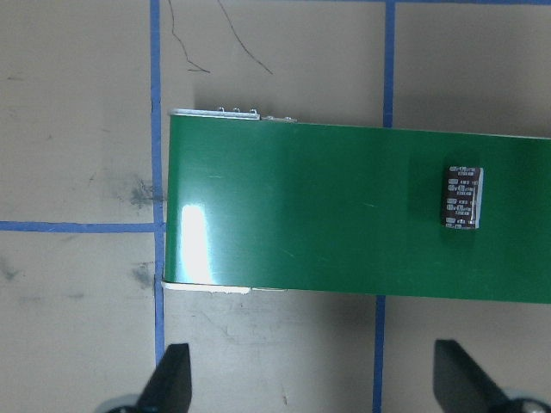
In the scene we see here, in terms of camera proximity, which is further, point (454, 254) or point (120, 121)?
point (120, 121)

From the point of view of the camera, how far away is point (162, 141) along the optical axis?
42.1 cm

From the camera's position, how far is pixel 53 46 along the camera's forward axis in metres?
0.413

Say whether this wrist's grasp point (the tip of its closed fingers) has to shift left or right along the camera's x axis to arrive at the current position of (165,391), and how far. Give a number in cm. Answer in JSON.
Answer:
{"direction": "left", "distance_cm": 4.5}

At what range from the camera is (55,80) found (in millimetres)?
416

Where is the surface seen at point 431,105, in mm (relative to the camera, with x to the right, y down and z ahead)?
(160, -106, 419)

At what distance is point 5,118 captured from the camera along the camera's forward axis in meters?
0.419

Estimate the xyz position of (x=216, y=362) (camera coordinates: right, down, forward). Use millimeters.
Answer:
(-70, 174, 442)

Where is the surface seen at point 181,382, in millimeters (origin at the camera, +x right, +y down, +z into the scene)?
(-33, 59, 132)

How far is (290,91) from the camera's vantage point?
1.368ft

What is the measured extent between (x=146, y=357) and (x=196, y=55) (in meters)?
0.332

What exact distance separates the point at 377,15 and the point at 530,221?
0.252m

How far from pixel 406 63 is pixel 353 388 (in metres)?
0.358

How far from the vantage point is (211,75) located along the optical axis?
16.35 inches

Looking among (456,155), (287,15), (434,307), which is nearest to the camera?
(456,155)

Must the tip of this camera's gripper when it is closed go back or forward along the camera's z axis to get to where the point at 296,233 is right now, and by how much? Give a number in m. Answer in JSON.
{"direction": "forward", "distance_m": 0.198}

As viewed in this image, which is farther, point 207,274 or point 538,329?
point 538,329

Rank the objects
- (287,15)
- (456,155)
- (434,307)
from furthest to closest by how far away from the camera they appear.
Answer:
(434,307) > (287,15) > (456,155)

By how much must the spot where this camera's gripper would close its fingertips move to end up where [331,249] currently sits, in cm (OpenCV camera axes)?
(3.5, -1.9, 19.9)

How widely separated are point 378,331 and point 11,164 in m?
0.435

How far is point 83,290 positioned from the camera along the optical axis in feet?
1.425

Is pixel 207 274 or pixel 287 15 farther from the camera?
pixel 287 15

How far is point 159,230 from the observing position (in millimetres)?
429

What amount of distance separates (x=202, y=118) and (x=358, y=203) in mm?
158

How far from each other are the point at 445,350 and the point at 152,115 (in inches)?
14.58

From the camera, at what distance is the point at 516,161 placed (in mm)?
359

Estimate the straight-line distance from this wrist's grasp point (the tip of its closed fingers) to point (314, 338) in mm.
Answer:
294
